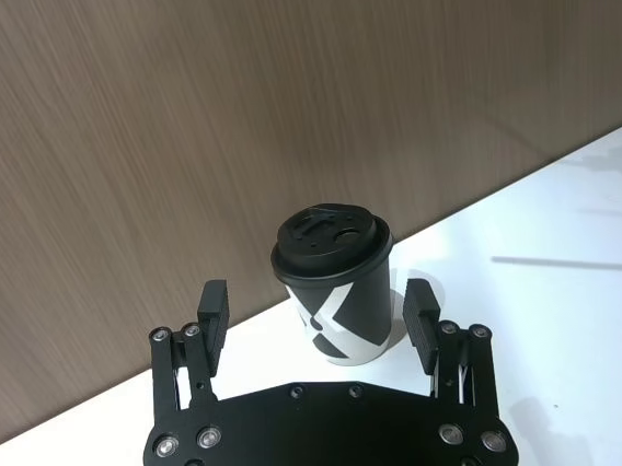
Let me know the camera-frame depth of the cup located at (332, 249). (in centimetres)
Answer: 28.7 centimetres
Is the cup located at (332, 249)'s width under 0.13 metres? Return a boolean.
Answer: True
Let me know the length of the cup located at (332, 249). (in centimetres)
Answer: 12.3 centimetres
